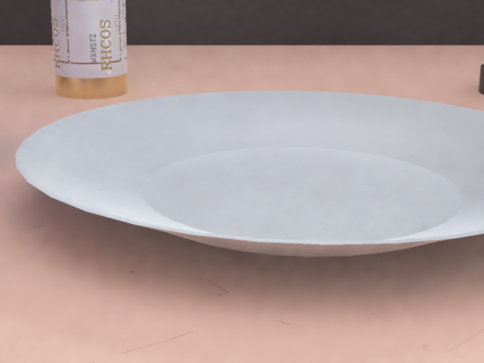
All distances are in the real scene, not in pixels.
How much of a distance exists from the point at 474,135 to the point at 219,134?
0.137 m

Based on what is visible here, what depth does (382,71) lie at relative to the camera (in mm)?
744

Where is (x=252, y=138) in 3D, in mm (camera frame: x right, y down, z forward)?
(6, -24, 488)

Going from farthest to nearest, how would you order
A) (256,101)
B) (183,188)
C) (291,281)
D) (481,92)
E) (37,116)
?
1. (481,92)
2. (37,116)
3. (256,101)
4. (183,188)
5. (291,281)

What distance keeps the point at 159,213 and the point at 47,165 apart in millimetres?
55

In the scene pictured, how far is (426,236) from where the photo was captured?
1.116ft

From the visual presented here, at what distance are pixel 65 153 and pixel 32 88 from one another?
0.262 m

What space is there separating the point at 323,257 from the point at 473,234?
6.5 centimetres

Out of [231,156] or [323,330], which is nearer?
[323,330]

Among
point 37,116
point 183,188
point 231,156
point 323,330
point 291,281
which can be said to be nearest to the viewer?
point 323,330

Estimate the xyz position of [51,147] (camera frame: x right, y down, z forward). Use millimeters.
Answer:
(-89, -16, 410)

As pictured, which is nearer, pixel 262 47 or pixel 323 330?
pixel 323 330

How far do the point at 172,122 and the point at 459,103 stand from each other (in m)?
0.237

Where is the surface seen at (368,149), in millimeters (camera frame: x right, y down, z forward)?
(69, -17, 475)

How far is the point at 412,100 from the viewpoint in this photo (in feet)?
1.656

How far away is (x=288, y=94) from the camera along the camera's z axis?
1.717ft

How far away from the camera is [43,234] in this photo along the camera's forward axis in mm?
360

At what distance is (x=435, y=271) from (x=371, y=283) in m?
0.028

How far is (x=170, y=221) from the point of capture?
35.9 centimetres

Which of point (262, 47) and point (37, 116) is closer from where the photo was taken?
point (37, 116)

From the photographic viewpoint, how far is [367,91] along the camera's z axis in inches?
25.89

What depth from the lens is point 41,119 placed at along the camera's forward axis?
55.9 centimetres

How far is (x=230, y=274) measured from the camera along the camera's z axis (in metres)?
0.322
